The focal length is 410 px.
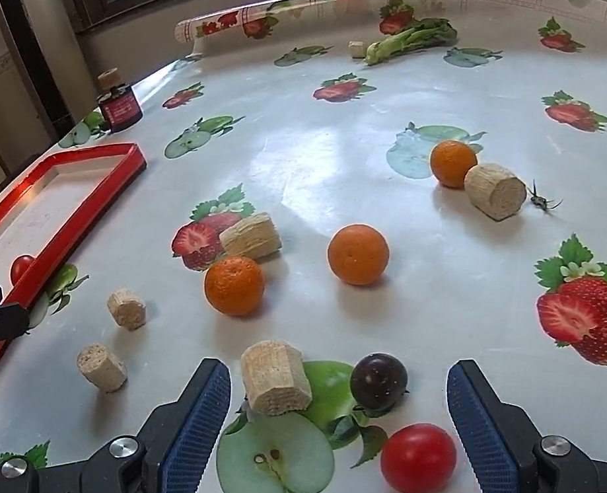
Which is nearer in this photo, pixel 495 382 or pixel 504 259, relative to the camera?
pixel 495 382

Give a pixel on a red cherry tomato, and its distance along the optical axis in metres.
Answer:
[419, 458], 0.137 metres

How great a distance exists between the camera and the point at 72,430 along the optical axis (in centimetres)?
20.8

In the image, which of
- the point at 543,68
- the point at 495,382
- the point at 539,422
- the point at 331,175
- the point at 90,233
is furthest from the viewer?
the point at 543,68

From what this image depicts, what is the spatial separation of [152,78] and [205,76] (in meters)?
0.120

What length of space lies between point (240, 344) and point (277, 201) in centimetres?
13.2

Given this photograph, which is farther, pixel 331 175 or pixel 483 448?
pixel 331 175

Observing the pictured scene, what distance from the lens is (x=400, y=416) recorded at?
0.179 m

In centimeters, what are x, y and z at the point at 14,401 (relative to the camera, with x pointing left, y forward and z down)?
(22.0, 23.3, 11.2)

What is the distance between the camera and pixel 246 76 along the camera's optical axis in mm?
586

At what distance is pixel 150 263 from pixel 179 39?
56.7 centimetres

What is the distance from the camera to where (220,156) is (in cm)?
40.3

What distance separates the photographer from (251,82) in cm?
55.5

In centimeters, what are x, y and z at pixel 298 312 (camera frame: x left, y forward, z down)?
(0.3, 23.9, 3.9)

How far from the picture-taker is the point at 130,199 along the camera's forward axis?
1.272 feet

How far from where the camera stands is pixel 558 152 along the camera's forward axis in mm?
295

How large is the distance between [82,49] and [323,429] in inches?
99.79

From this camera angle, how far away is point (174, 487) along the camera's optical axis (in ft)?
0.236
